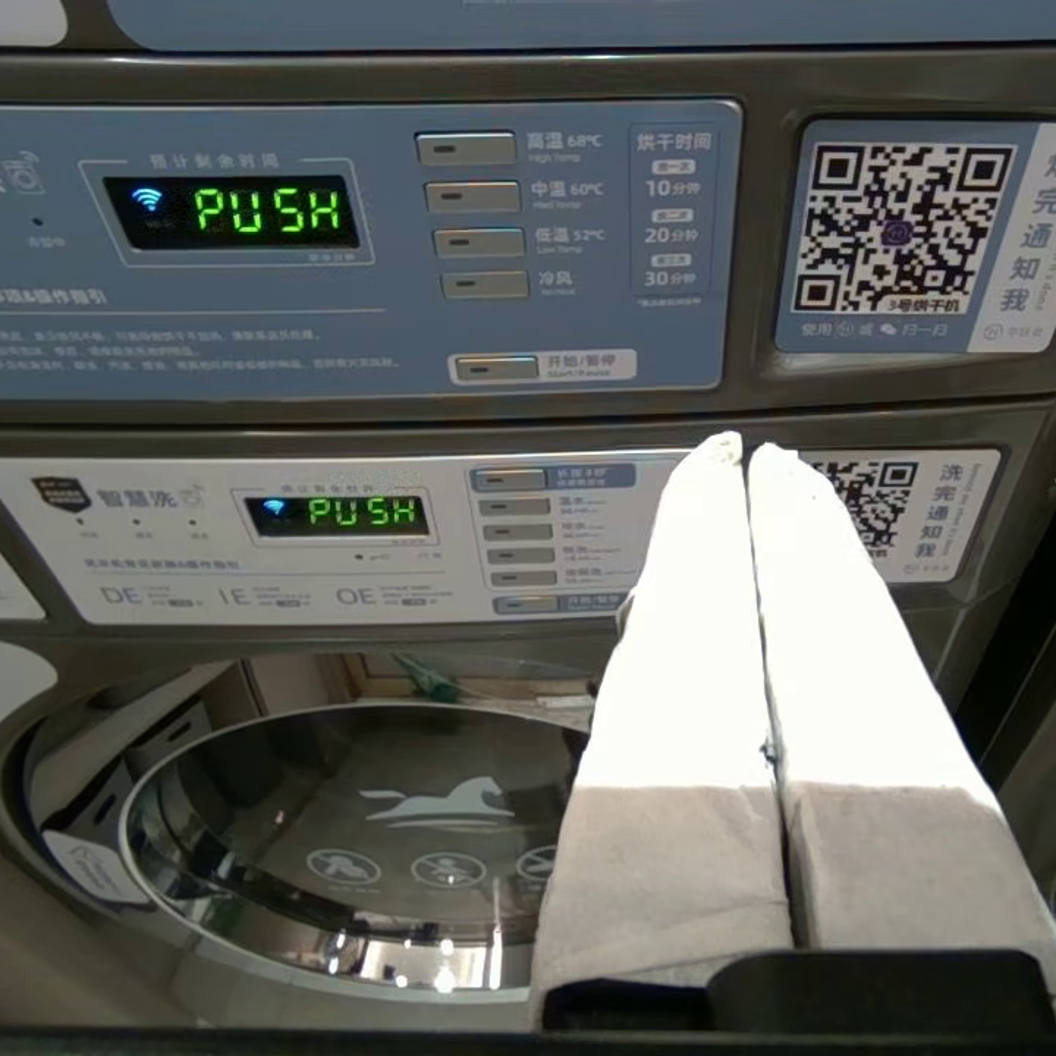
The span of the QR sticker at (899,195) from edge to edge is 6.2 cm.
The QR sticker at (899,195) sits 29.9 cm from the camera.
